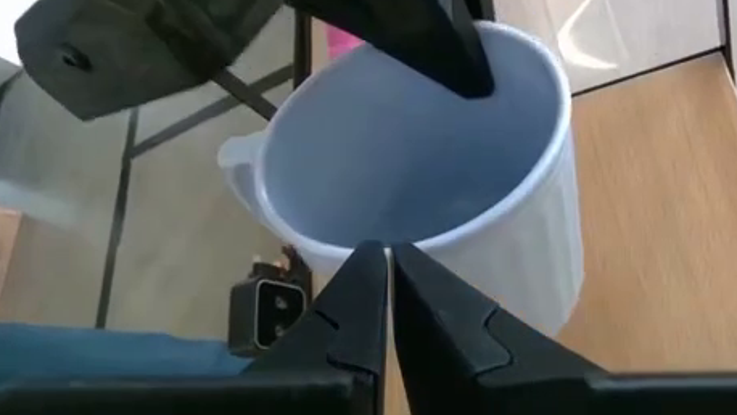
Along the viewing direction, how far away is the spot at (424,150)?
0.175 meters
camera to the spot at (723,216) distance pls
0.208 meters
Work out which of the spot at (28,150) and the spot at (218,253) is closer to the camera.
The spot at (218,253)
